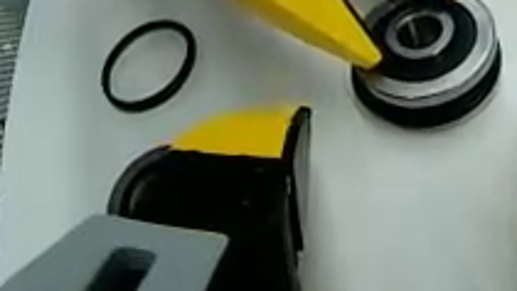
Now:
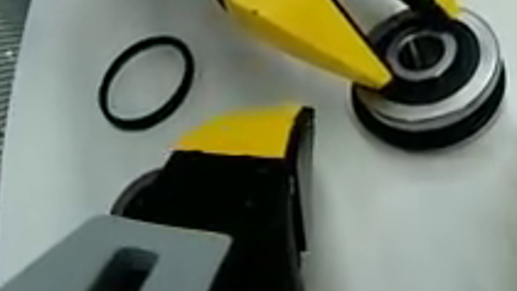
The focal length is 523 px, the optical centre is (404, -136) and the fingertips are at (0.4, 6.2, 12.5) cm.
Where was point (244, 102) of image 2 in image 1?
[243, 90]
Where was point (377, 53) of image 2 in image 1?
[374, 34]
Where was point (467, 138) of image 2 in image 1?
[463, 116]
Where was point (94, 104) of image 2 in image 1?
[97, 87]
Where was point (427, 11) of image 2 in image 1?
out of view
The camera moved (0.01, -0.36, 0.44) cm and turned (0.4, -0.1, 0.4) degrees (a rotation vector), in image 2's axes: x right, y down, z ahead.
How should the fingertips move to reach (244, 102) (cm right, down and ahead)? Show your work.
Same point in image 1: (243, 90)
Lens distortion: too large to triangulate
Estimated depth ≈ 15.3 cm
Right of the camera ≈ -5.2 cm
Down from the camera ≈ 7.8 cm
Offset = (right, down, depth) − fingertips = (-5.2, 7.8, 15.3) − (0.4, 6.2, 12.5) = (-5.6, 1.6, 2.8) cm
Would the fingertips close on that exact spot? no
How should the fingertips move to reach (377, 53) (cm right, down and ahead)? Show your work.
Same point in image 1: (374, 34)
Lens distortion: too large to triangulate
Estimated depth ≈ 13.4 cm
Right of the camera ≈ -0.7 cm
Down from the camera ≈ 5.1 cm
Offset = (right, down, depth) − fingertips = (-0.7, 5.1, 13.4) − (0.4, 6.2, 12.5) = (-1.1, -1.1, 0.9) cm
Would the fingertips close on that exact spot? maybe
